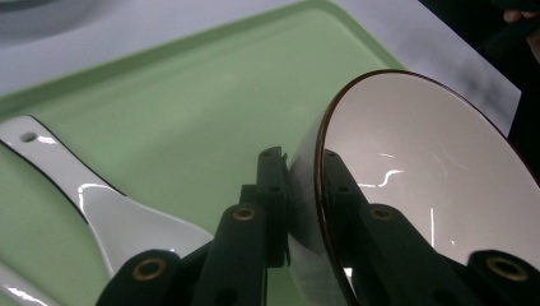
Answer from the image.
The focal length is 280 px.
What distance is the bowl at (433,172) from the camera at? Answer: Roughly 16.1 cm.
What distance is the white spoon at (96,204) from the camera at? Answer: Roughly 12.8 cm.
What distance is pixel (166,140) from the camera at? Answer: Roughly 16.2 cm.
What distance is pixel (511,38) from the camera at? Answer: Roughly 32.4 cm.
